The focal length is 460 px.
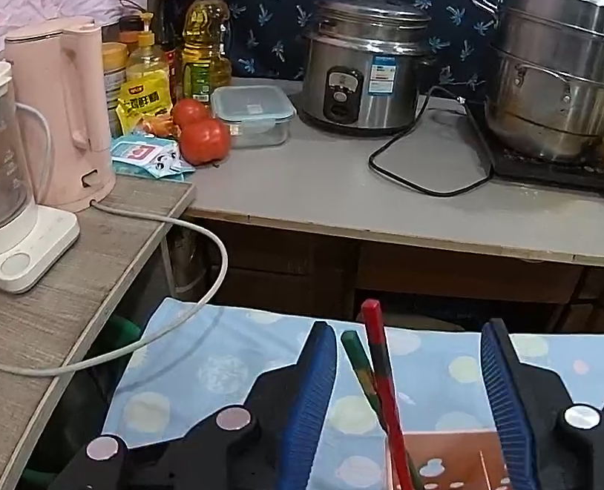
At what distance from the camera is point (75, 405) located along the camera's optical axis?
1.817ft

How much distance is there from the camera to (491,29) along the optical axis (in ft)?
3.15

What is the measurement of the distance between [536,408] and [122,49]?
0.88m

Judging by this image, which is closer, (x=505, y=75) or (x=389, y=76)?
(x=505, y=75)

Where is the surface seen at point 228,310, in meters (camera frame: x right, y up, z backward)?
(-0.088, -0.078, -0.536)

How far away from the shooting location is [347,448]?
15.29 inches

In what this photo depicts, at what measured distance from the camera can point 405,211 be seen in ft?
2.19

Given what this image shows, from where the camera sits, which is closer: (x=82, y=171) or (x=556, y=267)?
(x=82, y=171)

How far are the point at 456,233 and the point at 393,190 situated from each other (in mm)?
142

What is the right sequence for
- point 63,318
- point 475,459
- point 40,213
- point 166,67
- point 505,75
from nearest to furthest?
point 475,459, point 63,318, point 40,213, point 505,75, point 166,67

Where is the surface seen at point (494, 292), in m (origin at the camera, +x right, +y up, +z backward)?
(0.348, -0.091, -0.780)

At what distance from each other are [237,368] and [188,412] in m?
0.07

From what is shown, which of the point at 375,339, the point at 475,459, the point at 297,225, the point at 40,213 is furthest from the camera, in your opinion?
the point at 297,225

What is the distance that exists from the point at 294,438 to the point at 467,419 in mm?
384

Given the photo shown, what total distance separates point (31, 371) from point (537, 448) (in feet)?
1.40

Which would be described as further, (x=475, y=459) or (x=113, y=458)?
(x=475, y=459)

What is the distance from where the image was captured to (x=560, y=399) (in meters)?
0.08

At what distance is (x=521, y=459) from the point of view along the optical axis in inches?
2.82

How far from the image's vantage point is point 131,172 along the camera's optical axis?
2.212 feet

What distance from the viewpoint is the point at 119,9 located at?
878 mm

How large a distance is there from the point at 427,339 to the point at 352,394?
116 mm

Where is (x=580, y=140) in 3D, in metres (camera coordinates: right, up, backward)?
(0.502, 0.190, -0.705)

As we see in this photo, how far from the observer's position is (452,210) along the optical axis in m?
0.67
